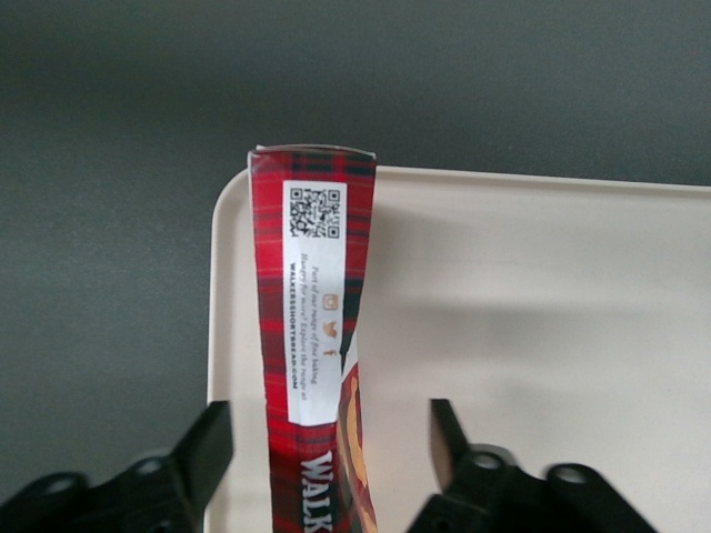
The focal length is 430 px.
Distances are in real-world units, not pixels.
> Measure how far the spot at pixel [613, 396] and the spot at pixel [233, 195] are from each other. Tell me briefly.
~24.6 cm
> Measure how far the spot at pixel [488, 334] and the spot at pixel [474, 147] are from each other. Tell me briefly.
~10.7 cm
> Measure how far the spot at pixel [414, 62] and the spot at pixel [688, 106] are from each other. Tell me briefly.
~16.6 cm
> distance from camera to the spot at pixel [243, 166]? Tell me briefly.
About 23.2 cm.
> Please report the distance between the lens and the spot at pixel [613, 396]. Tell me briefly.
Looks like 25.2 cm.
